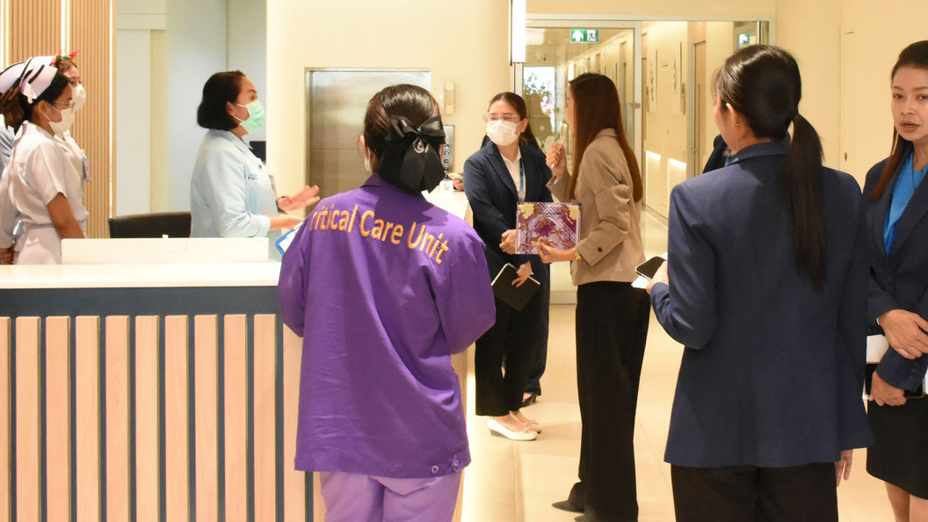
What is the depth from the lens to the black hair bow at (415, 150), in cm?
290.0
